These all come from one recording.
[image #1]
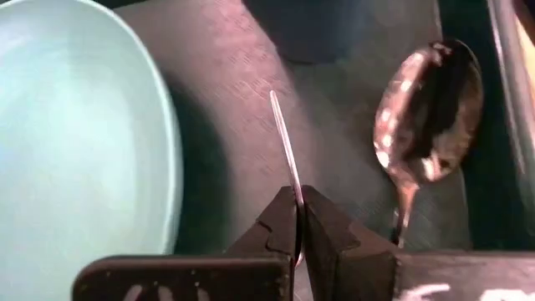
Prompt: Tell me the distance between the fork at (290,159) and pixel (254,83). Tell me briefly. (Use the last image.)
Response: From the fork at (290,159) to pixel (254,83) it is 5.7 cm.

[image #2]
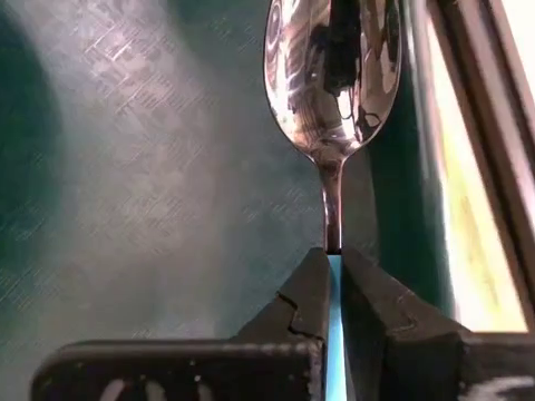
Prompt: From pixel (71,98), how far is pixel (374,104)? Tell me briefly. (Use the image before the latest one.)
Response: distance from pixel (71,98) to pixel (374,104) is roughly 20.9 cm

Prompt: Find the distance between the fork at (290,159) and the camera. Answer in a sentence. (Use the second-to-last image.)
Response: The photo places the fork at (290,159) at a depth of 15.7 cm.

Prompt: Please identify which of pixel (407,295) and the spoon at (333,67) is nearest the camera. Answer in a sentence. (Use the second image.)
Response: Checking pixel (407,295) against the spoon at (333,67), the one with less depth is pixel (407,295).

